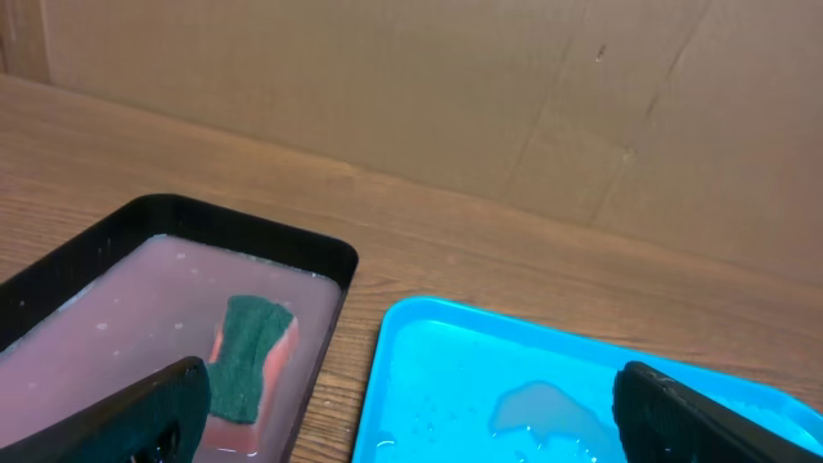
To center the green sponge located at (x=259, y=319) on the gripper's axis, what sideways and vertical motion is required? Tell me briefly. Shift 3.8 inches to the left and 3.8 inches down.
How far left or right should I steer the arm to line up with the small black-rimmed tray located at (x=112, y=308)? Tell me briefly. Around 8.0 inches to the left.
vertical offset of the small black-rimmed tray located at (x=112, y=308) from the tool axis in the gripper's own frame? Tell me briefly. It's 3.9 inches down.
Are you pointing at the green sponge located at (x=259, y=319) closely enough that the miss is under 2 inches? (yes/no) no
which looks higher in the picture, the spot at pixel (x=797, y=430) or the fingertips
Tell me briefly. The fingertips are higher in the picture.
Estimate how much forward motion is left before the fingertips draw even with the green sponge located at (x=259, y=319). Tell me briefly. Close to 5.7 inches.
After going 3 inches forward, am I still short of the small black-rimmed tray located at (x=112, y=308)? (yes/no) yes
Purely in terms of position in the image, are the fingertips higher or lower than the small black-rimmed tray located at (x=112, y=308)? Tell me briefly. In the image, the fingertips appear lower than the small black-rimmed tray located at (x=112, y=308).
